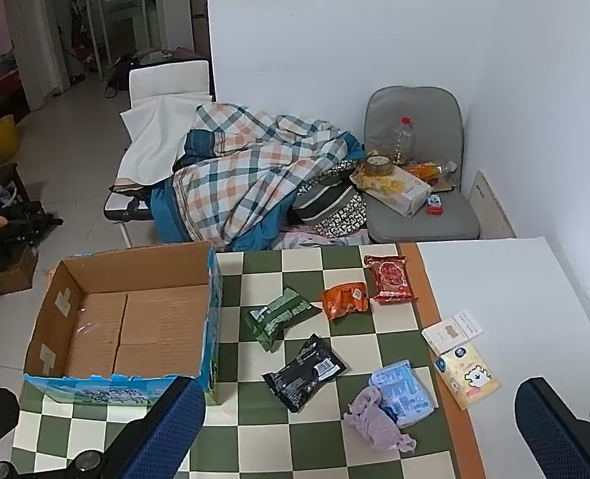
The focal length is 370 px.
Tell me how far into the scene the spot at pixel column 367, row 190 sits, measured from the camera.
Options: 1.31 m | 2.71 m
1.31 m
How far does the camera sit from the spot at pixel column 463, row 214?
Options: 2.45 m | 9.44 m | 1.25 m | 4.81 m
1.25 m
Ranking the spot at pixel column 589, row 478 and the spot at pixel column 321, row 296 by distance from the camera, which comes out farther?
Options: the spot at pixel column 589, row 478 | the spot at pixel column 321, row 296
the spot at pixel column 321, row 296
